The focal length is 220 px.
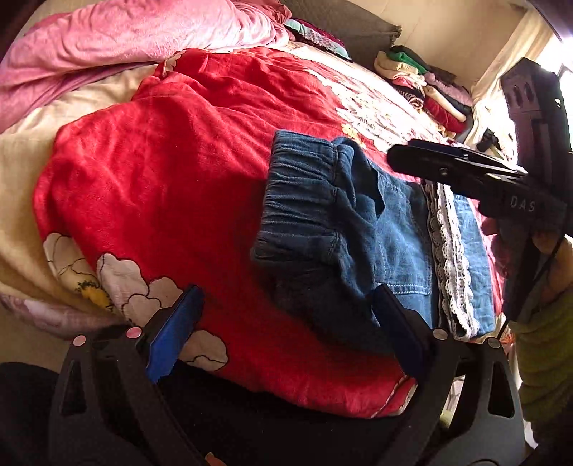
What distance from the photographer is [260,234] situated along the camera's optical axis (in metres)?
0.096

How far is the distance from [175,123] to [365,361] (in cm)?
23.4

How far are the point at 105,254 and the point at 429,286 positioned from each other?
0.808 ft

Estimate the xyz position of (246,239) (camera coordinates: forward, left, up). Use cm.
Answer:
(13.2, 2.4, -0.6)

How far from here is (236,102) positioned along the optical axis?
0.770 ft

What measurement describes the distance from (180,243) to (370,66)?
2.272 metres

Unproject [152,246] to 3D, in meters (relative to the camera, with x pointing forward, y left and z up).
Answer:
(0.107, 0.075, -0.010)

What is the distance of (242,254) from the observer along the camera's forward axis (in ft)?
0.415

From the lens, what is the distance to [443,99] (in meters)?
1.241

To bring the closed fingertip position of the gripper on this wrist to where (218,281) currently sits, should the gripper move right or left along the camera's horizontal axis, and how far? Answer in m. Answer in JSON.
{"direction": "left", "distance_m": 0.036}

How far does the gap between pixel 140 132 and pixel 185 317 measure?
0.513ft

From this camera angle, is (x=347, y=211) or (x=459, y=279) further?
(x=459, y=279)

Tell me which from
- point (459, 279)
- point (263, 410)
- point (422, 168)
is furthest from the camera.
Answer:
point (459, 279)

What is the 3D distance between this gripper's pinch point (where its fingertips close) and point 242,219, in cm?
4.9

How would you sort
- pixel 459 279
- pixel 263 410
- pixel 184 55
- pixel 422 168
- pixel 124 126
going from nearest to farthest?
pixel 263 410
pixel 422 168
pixel 124 126
pixel 459 279
pixel 184 55

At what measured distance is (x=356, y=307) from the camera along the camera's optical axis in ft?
0.337

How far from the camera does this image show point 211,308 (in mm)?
102

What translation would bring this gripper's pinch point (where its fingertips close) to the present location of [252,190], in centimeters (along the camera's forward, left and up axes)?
(2.0, 2.3, 6.1)

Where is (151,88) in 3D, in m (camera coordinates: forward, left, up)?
(0.187, 0.161, 0.168)

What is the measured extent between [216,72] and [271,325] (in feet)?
1.034

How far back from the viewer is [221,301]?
0.351 feet

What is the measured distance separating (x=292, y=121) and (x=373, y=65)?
209.7 cm

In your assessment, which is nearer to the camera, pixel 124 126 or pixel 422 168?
pixel 422 168

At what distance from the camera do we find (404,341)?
0.069 metres

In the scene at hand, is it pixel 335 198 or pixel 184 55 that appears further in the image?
pixel 184 55

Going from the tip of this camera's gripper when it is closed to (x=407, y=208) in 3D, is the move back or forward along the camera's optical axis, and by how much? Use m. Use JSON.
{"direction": "forward", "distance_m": 0.068}

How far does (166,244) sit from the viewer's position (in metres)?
0.113
